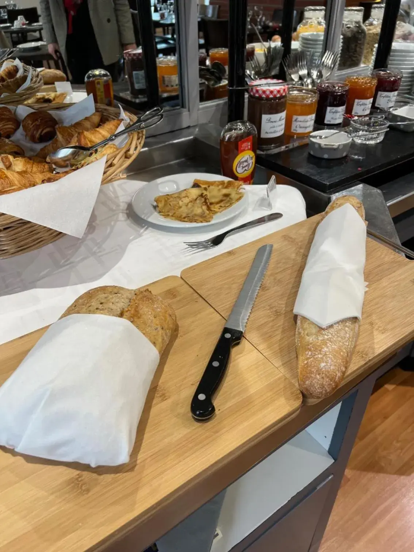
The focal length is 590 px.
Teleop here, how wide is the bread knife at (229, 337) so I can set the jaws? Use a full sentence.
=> To fit around the bread knife at (229, 337), the fingers should spread 3.0 centimeters.
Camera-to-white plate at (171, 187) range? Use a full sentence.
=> From the lens, the white plate at (171, 187) is about 133.6 centimeters away.
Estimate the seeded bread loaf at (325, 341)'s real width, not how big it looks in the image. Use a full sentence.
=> The seeded bread loaf at (325, 341) has a width of 8.6 centimeters.
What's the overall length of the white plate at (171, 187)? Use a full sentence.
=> Taking its longest dimension, the white plate at (171, 187) measures about 25.4 centimeters.
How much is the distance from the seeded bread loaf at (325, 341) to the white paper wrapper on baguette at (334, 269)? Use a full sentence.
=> Taking depth into account, the seeded bread loaf at (325, 341) and the white paper wrapper on baguette at (334, 269) are 14.5 centimeters apart.
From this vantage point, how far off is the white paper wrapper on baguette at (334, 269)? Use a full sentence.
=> The white paper wrapper on baguette at (334, 269) appears at a camera distance of 95.4 centimeters.
